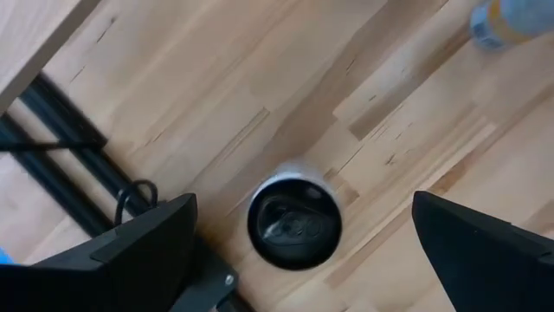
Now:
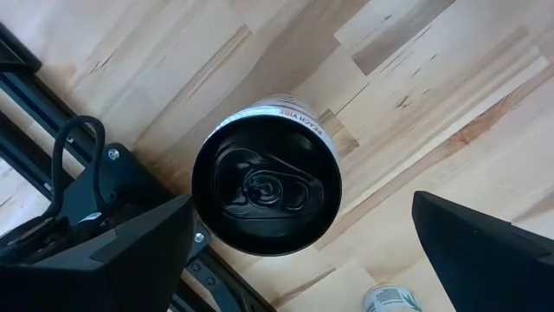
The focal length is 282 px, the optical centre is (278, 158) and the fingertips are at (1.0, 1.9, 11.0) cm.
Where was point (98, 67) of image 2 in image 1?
[151, 141]
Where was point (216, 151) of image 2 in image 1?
[261, 202]
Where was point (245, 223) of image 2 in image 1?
[281, 248]
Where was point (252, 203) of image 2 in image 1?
[285, 234]
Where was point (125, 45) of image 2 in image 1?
[174, 125]
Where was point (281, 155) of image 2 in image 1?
[302, 201]
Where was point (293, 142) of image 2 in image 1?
[309, 192]
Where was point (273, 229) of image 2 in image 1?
[300, 251]
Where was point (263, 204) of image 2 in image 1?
[293, 235]
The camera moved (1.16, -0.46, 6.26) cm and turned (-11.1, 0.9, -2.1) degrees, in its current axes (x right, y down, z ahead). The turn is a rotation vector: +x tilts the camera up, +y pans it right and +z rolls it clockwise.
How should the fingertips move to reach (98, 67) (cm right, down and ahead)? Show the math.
Same point in image 1: (151, 141)
Lens distortion: small
With the camera's turn undone = (151, 141) rotated by (11.1, -0.9, 2.1) degrees = (143, 79)
Parallax in x = 143 - 98 = 45 px
Pixels from centre = 143 - 278 = -135 px
Depth = (focal length * move right - pixels from centre * move ahead) / parallax = (282 * 1.16 - (-135) * 6.26) / 45 = (327.12 - (-845.1)) / 45 = 1172.22 / 45 = 26.0 cm
Right of the camera ≈ -16.9 cm
Down from the camera ≈ -8.5 cm
From the fingertips = (right, down, depth) - fingertips = (-16.9, -8.5, 26.0) - (1.0, 1.9, 11.0) = (-17.9, -10.4, 15.0) cm
Would closing now pinch that exact spot? no
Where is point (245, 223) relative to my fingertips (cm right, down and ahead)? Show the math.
Same point in image 1: (281, 248)
Lens distortion: small
With the camera's turn undone = (281, 248) rotated by (11.1, -0.9, 2.1) degrees = (274, 191)
Parallax in y = 191 - 223 = -32 px
Pixels from centre = 191 - 158 = 33 px
Depth = (focal length * move down - pixels from centre * move ahead) / parallax = (282 * (-0.46) - 33 * 6.26) / (-32) = (-129.72 - 206.58) / (-32) = -336.3 / (-32) = 10.5 cm
Right of the camera = (x - centre x) * depth / focal length = (245 - 278) * 10.5 / 282 = -1.2 cm
Down from the camera = (y - centre y) * depth / focal length = (223 - 158) * 10.5 / 282 = 2.4 cm
From the fingertips = (right, down, depth) - fingertips = (-1.2, 2.4, 10.5) - (1.0, 1.9, 11.0) = (-2.2, 0.5, -0.5) cm
Would closing now pinch that exact spot? maybe
